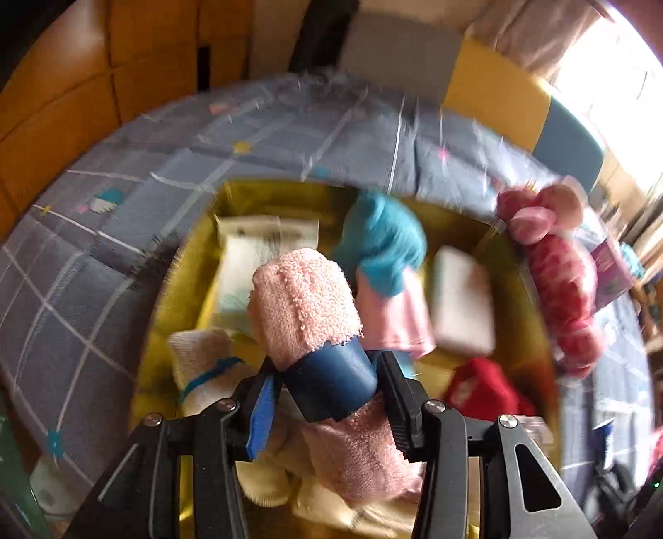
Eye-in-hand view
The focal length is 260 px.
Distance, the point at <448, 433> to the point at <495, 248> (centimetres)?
22 centimetres or so.
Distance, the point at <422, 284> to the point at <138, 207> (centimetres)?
31 centimetres or so.
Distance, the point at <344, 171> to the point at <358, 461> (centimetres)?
30 centimetres or so.
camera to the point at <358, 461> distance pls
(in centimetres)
I'd estimate 9 centimetres.
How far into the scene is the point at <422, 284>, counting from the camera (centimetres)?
Its depth is about 22 centimetres.
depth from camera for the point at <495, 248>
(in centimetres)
22 centimetres or so.
